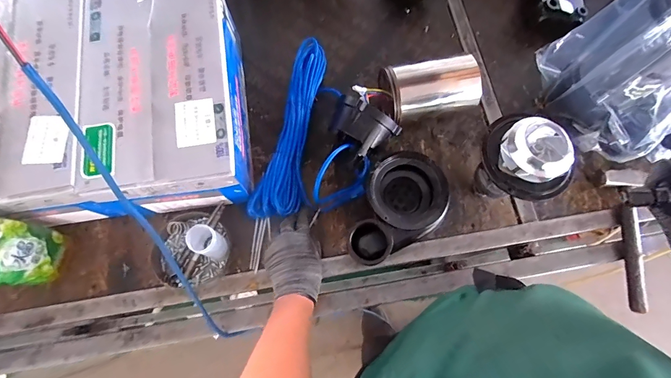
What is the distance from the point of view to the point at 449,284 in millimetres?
660

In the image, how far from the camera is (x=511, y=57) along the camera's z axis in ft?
2.600

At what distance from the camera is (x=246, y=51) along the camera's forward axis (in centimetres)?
80.2

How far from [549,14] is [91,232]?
108.0 centimetres

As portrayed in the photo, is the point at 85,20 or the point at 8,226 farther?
the point at 85,20

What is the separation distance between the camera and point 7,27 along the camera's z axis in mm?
599

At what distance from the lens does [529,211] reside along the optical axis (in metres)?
0.704

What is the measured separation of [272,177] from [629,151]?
0.668m

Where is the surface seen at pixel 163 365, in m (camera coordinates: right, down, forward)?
(-0.662, 0.678, 1.384)

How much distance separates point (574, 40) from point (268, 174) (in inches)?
27.42

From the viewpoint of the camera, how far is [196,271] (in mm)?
661

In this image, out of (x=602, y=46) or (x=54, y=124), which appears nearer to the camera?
(x=54, y=124)

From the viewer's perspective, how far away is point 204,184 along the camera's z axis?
22.03 inches

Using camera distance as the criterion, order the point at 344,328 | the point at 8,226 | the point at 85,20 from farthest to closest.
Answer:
the point at 344,328
the point at 85,20
the point at 8,226

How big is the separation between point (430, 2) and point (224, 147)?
0.643 meters

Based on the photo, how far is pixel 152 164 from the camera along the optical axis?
0.548 meters

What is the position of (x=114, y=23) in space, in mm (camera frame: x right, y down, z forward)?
(-388, -291, 615)

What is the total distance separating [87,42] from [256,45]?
0.326 meters

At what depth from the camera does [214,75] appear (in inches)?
23.27

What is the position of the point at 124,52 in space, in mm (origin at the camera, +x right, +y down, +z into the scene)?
(-361, -235, 601)

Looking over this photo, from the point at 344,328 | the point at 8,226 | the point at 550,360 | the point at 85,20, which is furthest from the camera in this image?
the point at 344,328

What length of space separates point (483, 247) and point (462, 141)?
9.04 inches

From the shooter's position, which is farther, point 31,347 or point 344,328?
point 344,328
